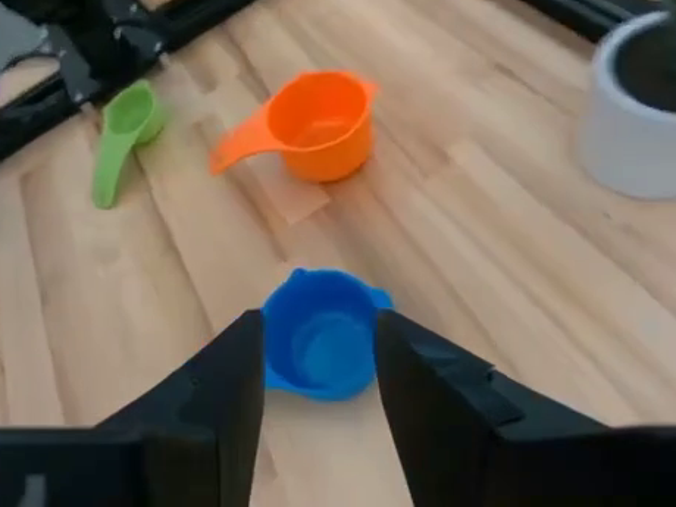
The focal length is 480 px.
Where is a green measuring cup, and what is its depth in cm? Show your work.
Location: (134, 116)
Edge pixels: (92, 183), (152, 87)
Size in pixels = sqrt((152 - 92)^2 + (183 - 87)^2) = 113 px
True size: about 11.6 cm
Distance = focal length * true size / size in pixels = 480 * 11.6 / 113 = 49.3 cm
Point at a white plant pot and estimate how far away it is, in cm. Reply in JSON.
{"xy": [660, 155], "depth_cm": 28.4}
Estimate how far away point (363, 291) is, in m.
0.296
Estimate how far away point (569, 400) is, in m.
0.277
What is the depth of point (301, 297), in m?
0.324
